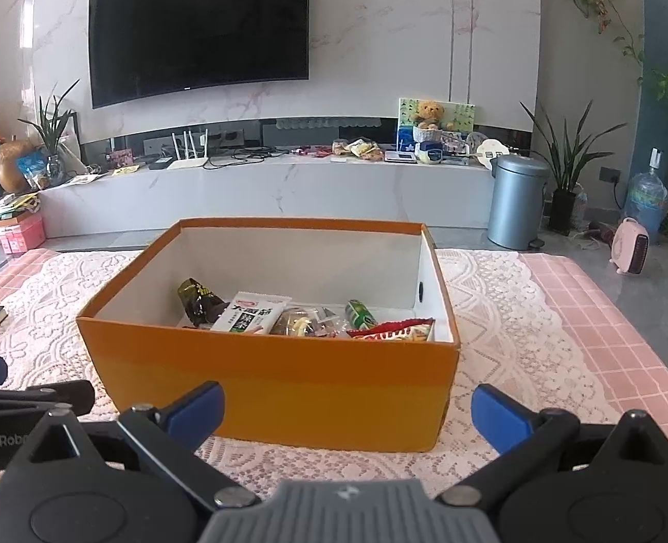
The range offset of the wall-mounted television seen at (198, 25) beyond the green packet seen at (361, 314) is 4 feet.
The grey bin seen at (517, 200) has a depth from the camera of 5 feet.
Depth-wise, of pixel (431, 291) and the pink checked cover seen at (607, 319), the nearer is pixel (431, 291).
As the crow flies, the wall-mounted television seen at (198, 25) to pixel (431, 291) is 6 feet.
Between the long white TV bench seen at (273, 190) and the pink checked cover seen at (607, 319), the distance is 5 feet.
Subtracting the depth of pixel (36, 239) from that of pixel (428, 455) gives -5 feet.
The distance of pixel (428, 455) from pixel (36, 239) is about 8 feet.
